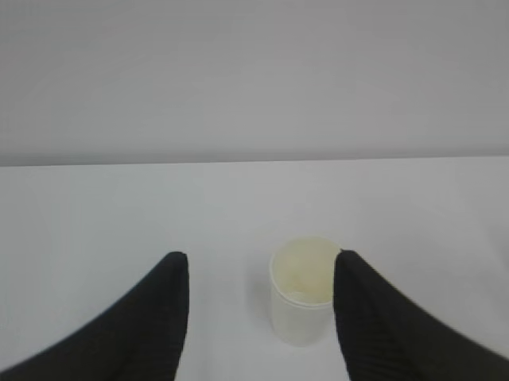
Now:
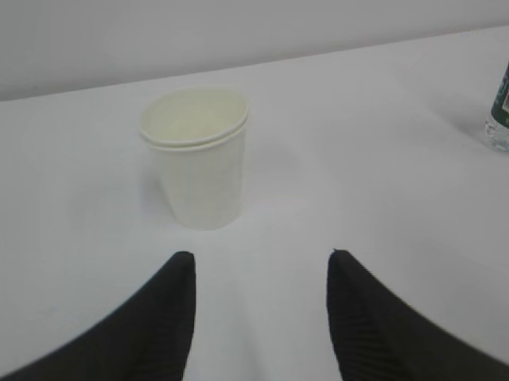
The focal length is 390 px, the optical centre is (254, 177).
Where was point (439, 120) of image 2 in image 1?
[500, 268]
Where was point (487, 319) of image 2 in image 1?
out of view
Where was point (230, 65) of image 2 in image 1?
[319, 156]
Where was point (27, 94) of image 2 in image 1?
[151, 157]
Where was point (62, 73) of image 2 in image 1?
[182, 147]
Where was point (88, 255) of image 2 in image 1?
[206, 348]
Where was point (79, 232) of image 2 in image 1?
[199, 324]
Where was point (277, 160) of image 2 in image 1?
hidden
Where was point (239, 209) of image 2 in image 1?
[323, 332]
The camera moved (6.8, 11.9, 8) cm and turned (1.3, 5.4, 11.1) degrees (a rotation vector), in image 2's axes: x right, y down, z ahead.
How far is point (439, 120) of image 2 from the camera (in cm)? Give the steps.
Match in image 1: (500, 268)
Lens distortion: small
With the camera's turn undone = (500, 268) rotated by (-1.3, -5.4, -11.1) degrees = (465, 229)
Parallax in y = 229 - 120 = 109 px
Pixels from centre = 229 - 177 = 52 px
Depth = (focal length × move down - pixels from centre × move ahead) / parallax = (390 × 11.9 - 52 × 8) / 109 = (4641 - 416) / 109 = 4225 / 109 = 38.8 cm
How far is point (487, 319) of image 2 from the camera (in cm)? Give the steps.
Match in image 1: out of view, so can't triangulate
Depth by eye ≈ 22.3 cm
